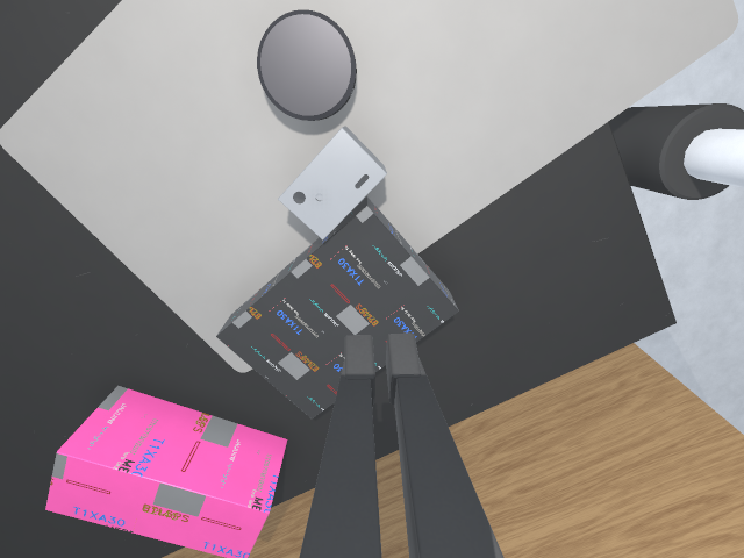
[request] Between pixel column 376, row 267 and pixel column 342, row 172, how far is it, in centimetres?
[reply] approximately 9.9 centimetres
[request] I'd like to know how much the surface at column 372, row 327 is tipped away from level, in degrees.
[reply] approximately 0 deg
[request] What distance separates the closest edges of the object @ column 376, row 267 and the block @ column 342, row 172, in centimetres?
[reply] approximately 0.5 centimetres
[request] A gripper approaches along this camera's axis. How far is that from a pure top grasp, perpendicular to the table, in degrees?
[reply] approximately 22 deg
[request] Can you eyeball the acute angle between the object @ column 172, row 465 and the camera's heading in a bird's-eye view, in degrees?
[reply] approximately 64 deg
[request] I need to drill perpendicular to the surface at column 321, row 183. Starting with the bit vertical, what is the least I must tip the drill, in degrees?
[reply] approximately 0 deg
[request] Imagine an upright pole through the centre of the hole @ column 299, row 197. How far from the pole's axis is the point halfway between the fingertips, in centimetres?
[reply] approximately 6.2 centimetres
